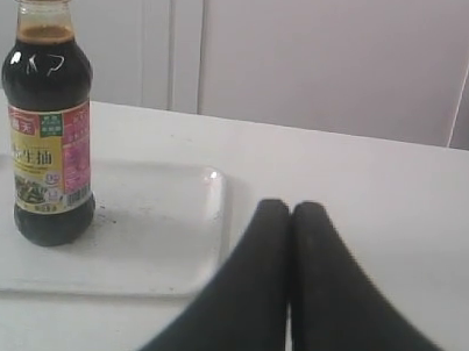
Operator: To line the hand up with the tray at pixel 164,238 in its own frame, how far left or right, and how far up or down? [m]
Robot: 0.110 m left and 0.237 m down
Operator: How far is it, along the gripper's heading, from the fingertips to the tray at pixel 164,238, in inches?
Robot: 13.6 in
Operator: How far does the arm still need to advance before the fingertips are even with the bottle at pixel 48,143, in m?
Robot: 0.315 m
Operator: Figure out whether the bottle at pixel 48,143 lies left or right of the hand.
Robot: left
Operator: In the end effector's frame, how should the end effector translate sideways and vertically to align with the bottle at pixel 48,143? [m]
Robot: 0.188 m left and 0.126 m down
